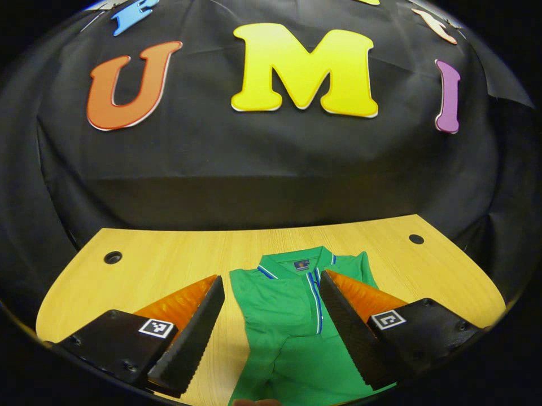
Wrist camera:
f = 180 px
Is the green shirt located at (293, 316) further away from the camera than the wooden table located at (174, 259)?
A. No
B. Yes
A. No

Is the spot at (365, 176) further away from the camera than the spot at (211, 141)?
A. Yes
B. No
A. Yes

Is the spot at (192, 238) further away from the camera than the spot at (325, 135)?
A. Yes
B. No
A. Yes

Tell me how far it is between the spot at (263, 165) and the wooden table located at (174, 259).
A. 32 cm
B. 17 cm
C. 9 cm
A. 32 cm

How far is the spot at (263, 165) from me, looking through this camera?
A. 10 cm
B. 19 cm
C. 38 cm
C. 38 cm

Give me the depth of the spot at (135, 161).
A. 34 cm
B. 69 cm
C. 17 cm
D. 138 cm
A. 34 cm

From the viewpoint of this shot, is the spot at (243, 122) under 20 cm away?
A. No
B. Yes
A. No

